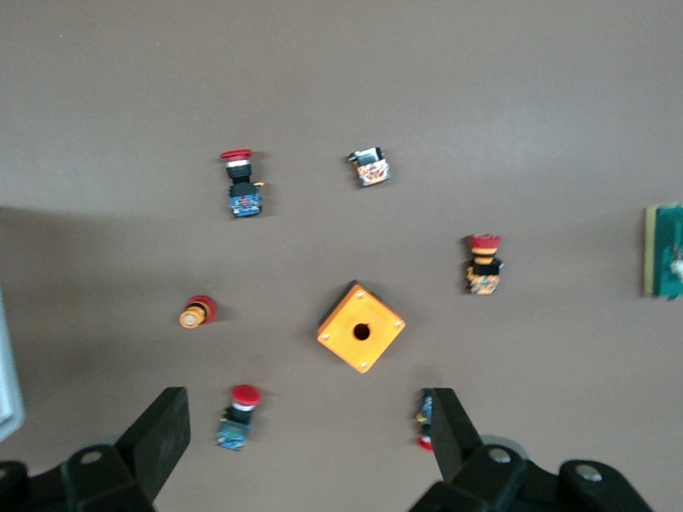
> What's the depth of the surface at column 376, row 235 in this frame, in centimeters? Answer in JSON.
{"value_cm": 52.9}
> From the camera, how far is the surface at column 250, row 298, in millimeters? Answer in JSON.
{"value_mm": 531}
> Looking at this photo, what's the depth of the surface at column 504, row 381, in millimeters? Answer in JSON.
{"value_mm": 571}
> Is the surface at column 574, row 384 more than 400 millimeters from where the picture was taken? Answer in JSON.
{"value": true}
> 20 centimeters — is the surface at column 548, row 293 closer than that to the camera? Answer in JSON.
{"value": false}
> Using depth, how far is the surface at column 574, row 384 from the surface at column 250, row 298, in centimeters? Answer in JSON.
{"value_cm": 46.5}
